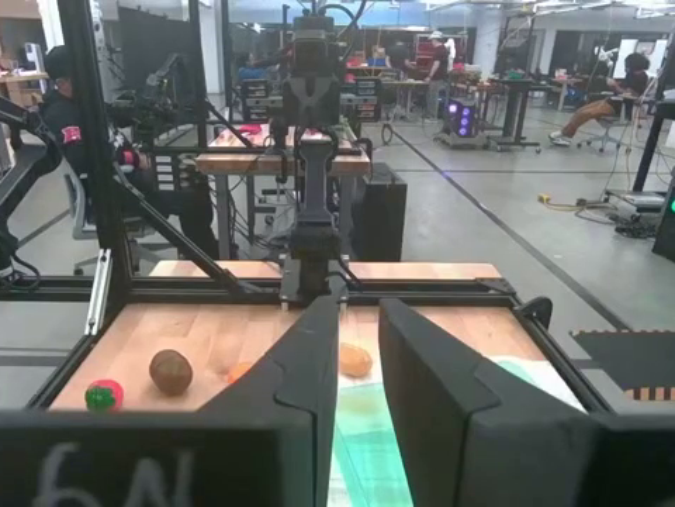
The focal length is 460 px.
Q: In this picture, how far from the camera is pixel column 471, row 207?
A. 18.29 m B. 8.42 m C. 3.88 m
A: C
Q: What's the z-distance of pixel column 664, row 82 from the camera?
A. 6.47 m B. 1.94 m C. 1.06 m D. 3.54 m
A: D
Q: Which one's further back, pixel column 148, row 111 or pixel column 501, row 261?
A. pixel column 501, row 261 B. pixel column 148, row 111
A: A
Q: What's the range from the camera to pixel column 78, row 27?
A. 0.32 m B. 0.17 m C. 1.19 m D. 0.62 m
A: D
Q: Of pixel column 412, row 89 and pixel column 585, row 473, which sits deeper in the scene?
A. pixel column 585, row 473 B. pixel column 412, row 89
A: B
